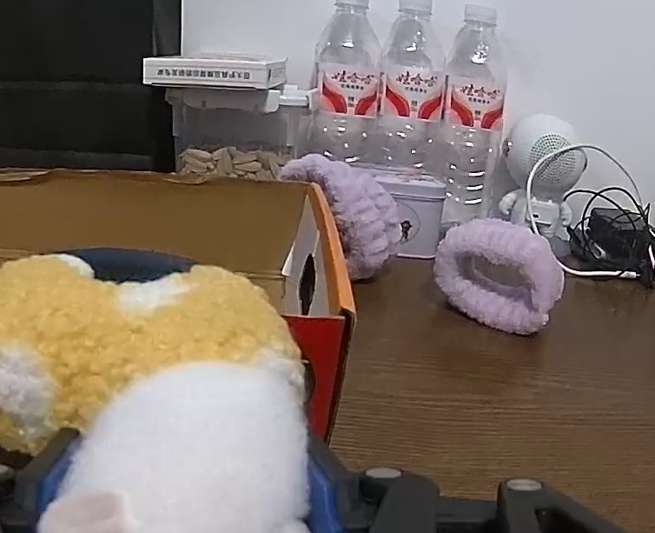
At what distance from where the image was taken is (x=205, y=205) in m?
0.43

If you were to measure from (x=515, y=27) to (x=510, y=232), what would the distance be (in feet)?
1.01

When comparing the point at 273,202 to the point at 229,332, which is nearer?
the point at 229,332

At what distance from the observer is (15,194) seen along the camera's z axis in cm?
41.8

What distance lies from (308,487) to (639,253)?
22.65 inches

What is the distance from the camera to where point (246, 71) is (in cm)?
47.1

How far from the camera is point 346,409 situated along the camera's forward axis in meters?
0.30

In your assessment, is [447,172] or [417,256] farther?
[447,172]

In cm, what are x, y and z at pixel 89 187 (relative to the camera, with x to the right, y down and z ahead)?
(-16.3, -5.6, 42.1)

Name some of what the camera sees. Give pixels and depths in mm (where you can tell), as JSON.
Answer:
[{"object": "plush", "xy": [152, 403], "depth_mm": 115}, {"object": "box", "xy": [91, 237]}]

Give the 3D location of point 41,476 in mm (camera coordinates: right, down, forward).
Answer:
(-47, 35, 96)

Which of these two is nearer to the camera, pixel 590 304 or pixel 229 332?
pixel 229 332

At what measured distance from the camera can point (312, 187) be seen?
1.385ft

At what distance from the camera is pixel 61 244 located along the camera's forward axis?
0.43m

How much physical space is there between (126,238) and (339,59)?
27.7 cm

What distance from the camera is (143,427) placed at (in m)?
0.11

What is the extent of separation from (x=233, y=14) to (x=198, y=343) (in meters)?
0.55

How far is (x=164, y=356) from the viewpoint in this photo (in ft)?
0.42
